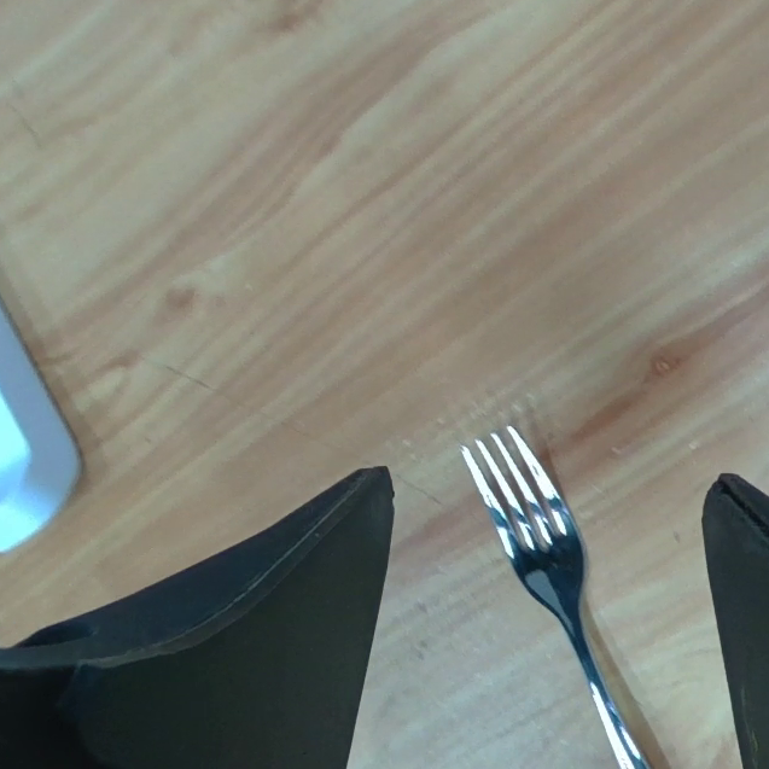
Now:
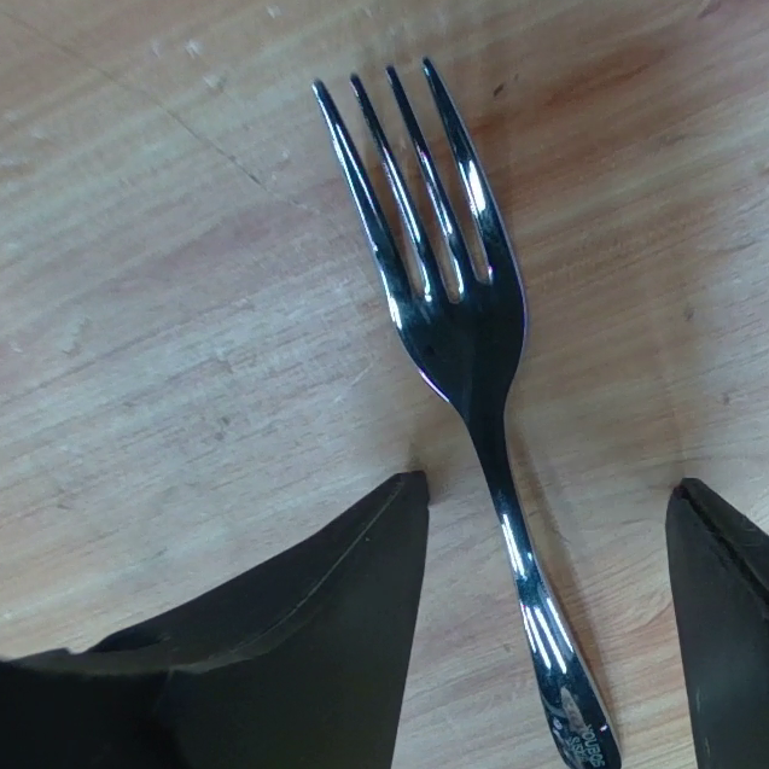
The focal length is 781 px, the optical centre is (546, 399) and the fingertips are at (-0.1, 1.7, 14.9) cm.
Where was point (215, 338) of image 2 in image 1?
[417, 592]
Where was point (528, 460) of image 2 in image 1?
[603, 645]
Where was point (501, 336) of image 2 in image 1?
[572, 564]
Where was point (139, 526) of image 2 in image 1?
[373, 726]
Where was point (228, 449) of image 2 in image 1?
[425, 663]
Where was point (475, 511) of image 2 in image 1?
[576, 688]
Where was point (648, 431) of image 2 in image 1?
[673, 614]
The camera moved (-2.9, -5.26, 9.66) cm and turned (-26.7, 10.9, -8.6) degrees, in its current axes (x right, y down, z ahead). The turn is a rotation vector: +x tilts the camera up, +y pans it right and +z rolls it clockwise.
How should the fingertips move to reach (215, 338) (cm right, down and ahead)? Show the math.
In image 1: (417, 592)
Lens distortion: small
Corrected for the turn = (417, 592) rotated by (26.7, -10.9, 8.6) degrees = (254, 187)
Shift in y = 187 - 338 = -151 px
Pixels from centre = 187 - 399 = -212 px
Depth = (focal length * move down - pixels from centre * move ahead) / shift = (781 * (-5.26) - (-212) * 9.66) / (-151) = (-4108.06 - (-2047.92)) / (-151) = -2060.14 / (-151) = 13.6 cm
Right of the camera = (x - centre x) * depth / focal length = (215 - 546) * 13.6 / 781 = -5.8 cm
Down from the camera = (y - centre y) * depth / focal length = (338 - 399) * 13.6 / 781 = -1.1 cm
Offset = (right, down, depth) - fingertips = (-5.8, -1.1, 13.6) - (-0.1, 1.7, 14.9) = (-5.7, -2.8, -1.3) cm
Is that point where the fingertips would close? no
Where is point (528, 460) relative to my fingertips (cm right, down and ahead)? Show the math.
In image 1: (603, 645)
Lens distortion: small
Corrected for the turn = (603, 645) rotated by (26.7, -10.9, 8.6) degrees = (443, 267)
Shift in y = 267 - 460 = -193 px
Pixels from centre = 267 - 399 = -132 px
Depth = (focal length * move down - pixels from centre * move ahead) / shift = (781 * (-5.26) - (-132) * 9.66) / (-193) = (-4108.06 - (-1275.12)) / (-193) = -2832.94 / (-193) = 14.7 cm
Right of the camera = (x - centre x) * depth / focal length = (528 - 546) * 14.7 / 781 = -0.3 cm
Down from the camera = (y - centre y) * depth / focal length = (460 - 399) * 14.7 / 781 = 1.1 cm
Offset = (right, down, depth) - fingertips = (-0.3, 1.1, 14.7) - (-0.1, 1.7, 14.9) = (-0.2, -0.6, -0.2) cm
Is that point where the fingertips would close? yes
